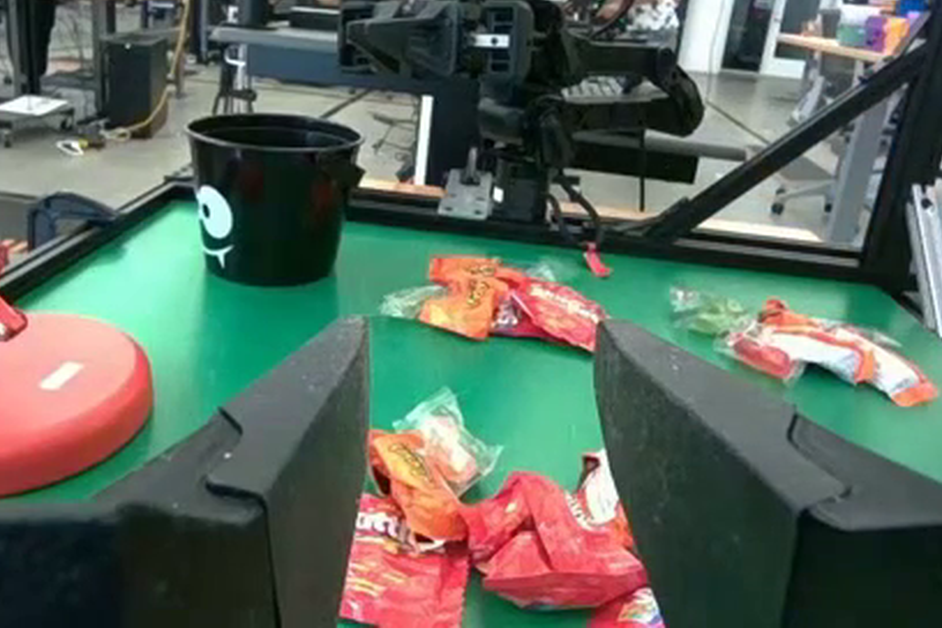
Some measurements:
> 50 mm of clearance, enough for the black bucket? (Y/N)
N.
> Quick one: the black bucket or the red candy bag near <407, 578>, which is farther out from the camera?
The black bucket.
